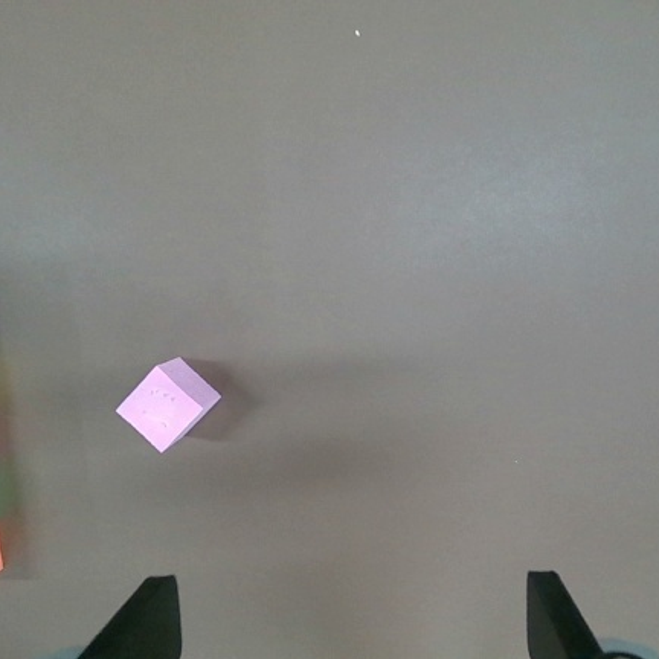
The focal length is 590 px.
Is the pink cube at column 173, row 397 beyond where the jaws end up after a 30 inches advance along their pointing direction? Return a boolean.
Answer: False
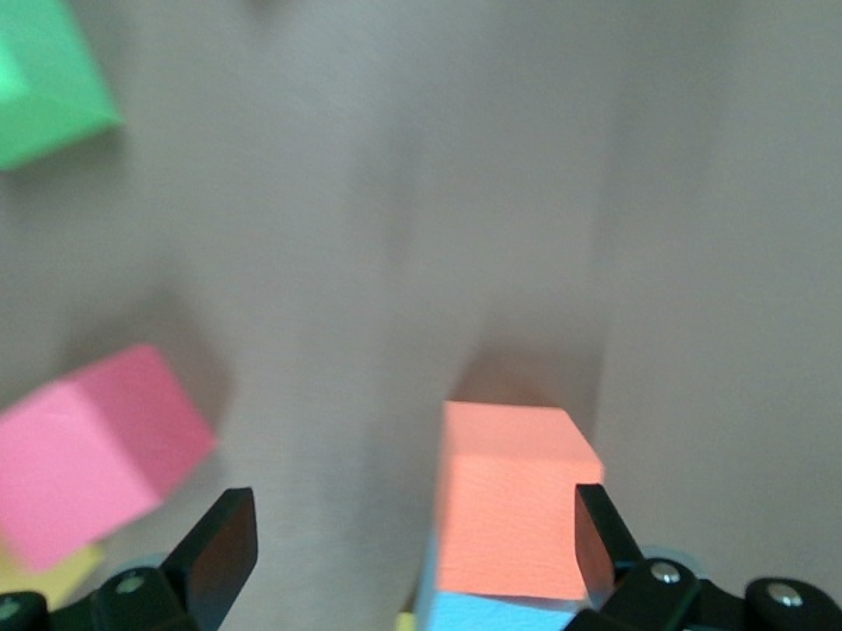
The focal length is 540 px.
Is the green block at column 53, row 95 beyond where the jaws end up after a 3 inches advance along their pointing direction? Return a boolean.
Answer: False
